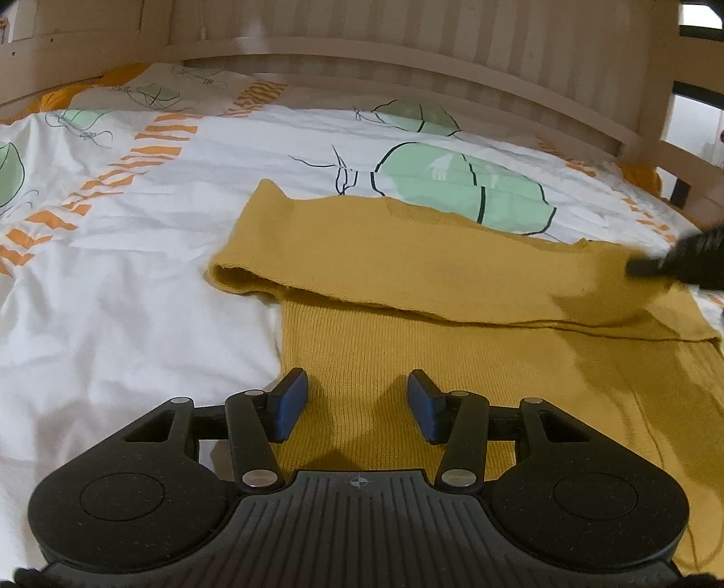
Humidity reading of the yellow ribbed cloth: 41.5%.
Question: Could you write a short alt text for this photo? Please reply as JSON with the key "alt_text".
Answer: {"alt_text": "A black robotic gripper in front of a mustard-yellow piece of fabric spread on a bed with white patterned bedding"}

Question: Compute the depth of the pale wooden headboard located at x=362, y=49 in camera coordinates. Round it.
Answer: Approximately 85 cm.

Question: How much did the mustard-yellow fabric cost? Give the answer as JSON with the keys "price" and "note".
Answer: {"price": null, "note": "The photo doesn't show what the fabric cost, so I can't tell."}

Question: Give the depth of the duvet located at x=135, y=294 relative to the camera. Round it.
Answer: Close to 16 cm.

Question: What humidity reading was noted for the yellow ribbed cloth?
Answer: The humidity reading noted for the cloth is 41.5%.

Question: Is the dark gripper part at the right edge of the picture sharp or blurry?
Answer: Blurry

